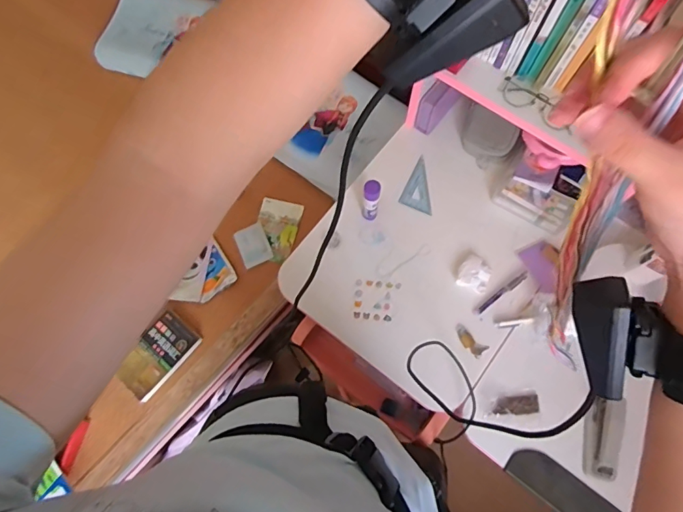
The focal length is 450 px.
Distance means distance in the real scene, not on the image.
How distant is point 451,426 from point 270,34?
0.78 meters

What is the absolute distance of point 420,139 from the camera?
0.95 meters

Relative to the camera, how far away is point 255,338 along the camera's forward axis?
3.273ft

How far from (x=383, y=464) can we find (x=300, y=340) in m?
0.49

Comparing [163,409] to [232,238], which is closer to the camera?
[163,409]

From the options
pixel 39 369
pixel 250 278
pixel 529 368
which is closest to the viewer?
pixel 39 369

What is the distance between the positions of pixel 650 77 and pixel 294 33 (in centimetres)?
15.6

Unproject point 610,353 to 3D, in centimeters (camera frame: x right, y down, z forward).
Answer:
(15.5, 5.6, 26.1)

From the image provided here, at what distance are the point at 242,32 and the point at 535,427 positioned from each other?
771mm

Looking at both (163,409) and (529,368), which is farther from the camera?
(163,409)

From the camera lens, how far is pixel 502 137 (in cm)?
87.8

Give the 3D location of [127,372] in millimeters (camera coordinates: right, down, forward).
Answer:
(-446, 242, 946)

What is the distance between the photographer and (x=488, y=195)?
2.894ft

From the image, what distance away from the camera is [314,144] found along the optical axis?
1.07m

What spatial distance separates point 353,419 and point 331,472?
9.2 centimetres

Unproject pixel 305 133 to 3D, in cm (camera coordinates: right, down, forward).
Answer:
(-8.6, -29.1, 107.5)

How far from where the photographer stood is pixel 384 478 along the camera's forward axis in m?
0.41

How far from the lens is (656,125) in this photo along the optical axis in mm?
206

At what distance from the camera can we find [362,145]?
3.494 feet

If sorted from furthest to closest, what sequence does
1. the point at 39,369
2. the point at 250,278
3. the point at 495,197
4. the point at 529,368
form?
the point at 250,278, the point at 495,197, the point at 529,368, the point at 39,369

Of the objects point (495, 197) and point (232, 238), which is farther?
point (232, 238)

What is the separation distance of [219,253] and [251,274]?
9.2cm

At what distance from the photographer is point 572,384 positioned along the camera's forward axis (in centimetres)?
77.7
